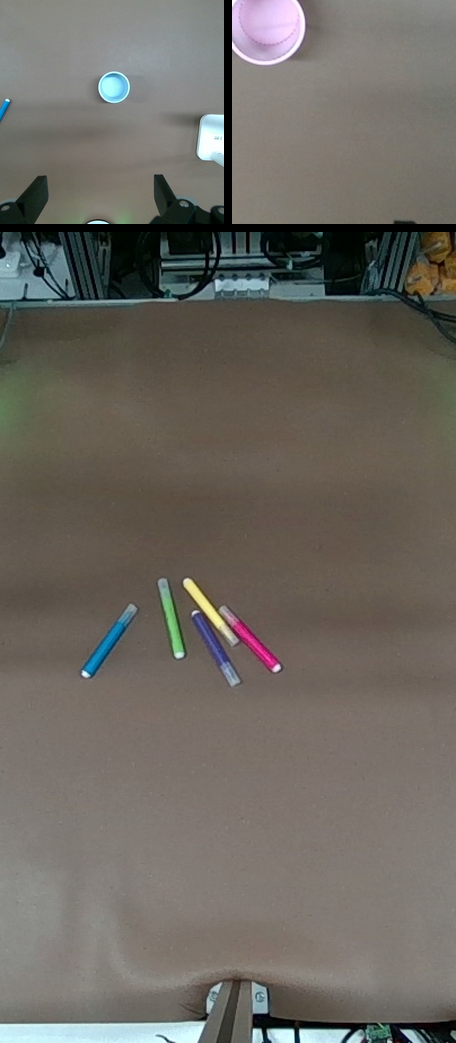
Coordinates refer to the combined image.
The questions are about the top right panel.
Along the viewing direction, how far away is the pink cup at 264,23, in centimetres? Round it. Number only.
57
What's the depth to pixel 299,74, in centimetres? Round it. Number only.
60
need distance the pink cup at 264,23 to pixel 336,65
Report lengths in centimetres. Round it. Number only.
11
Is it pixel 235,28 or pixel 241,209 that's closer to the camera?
pixel 235,28
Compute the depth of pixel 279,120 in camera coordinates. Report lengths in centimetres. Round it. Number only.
62
